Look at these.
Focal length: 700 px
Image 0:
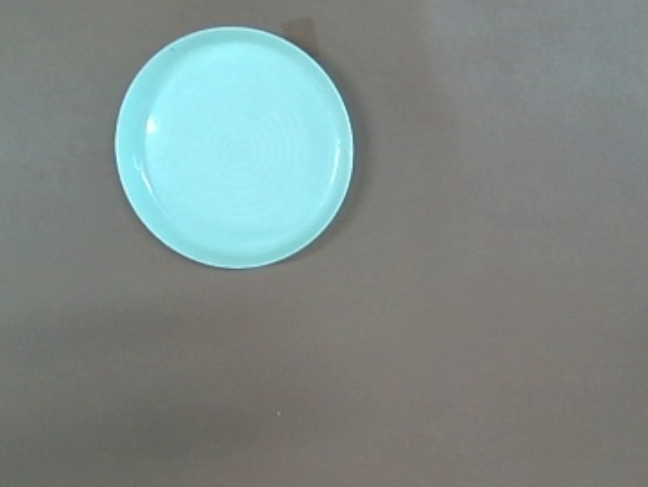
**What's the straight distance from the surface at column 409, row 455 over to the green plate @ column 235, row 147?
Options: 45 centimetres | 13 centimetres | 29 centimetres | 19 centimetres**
29 centimetres

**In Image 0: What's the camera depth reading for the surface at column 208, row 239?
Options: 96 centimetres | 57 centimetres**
57 centimetres

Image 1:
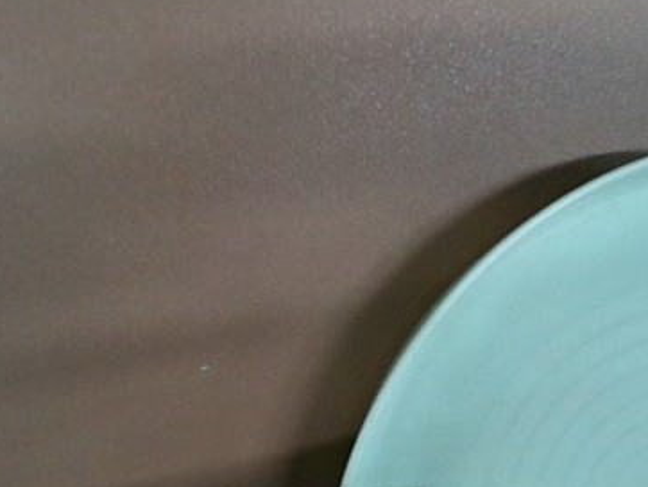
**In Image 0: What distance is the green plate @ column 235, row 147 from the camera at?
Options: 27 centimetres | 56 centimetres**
56 centimetres

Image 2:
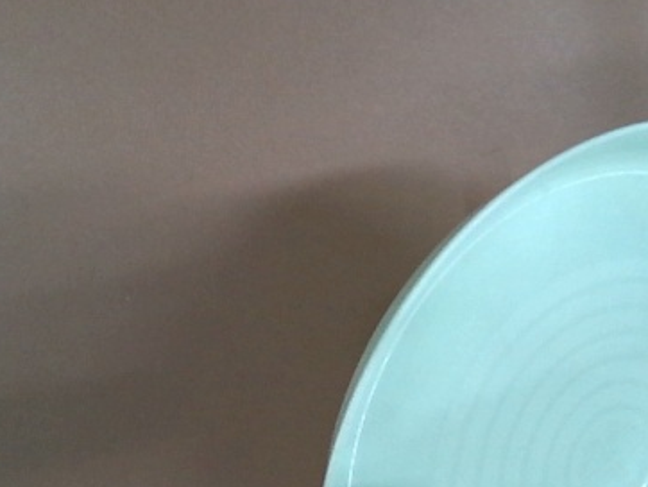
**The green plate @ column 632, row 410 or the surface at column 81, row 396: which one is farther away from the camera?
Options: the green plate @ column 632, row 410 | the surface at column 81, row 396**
the surface at column 81, row 396

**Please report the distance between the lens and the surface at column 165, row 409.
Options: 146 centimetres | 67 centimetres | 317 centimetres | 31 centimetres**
31 centimetres

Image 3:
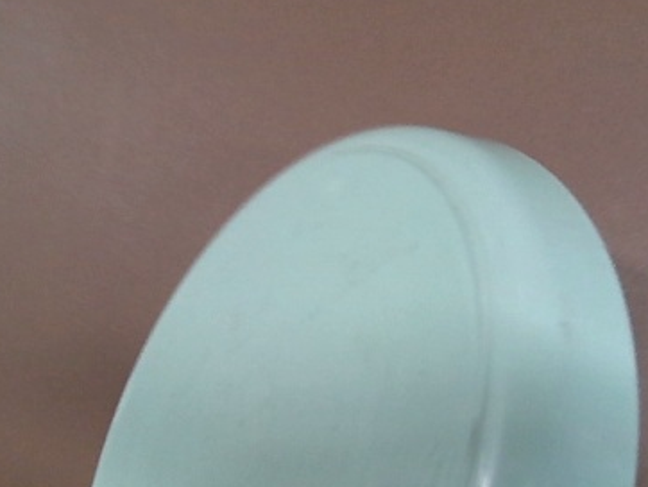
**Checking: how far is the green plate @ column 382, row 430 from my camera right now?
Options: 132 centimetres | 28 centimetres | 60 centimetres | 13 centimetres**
13 centimetres

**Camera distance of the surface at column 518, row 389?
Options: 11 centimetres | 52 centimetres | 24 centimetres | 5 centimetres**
11 centimetres

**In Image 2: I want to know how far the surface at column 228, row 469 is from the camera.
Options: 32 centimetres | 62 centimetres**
32 centimetres

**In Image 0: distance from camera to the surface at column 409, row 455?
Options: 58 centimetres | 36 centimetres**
58 centimetres

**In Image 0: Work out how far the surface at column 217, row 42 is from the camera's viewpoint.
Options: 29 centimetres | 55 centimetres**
55 centimetres

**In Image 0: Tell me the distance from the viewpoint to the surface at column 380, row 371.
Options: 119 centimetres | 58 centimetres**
58 centimetres

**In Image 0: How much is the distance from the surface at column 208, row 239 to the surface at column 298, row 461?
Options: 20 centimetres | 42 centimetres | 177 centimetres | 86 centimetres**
20 centimetres

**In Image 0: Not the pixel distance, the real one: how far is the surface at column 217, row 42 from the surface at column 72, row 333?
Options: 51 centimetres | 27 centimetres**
27 centimetres

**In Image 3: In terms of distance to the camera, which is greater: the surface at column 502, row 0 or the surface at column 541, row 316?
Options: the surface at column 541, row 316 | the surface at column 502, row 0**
the surface at column 502, row 0

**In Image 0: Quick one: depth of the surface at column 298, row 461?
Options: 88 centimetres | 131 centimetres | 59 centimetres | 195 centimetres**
59 centimetres

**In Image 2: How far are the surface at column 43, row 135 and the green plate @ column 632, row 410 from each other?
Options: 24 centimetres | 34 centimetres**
24 centimetres

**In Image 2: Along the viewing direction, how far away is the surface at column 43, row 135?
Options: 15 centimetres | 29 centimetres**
29 centimetres

